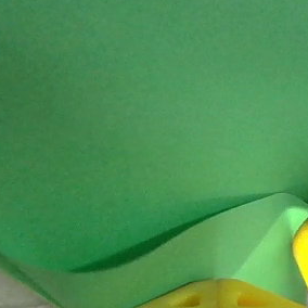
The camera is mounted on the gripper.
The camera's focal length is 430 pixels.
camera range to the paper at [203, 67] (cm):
7
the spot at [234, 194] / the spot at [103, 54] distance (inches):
2
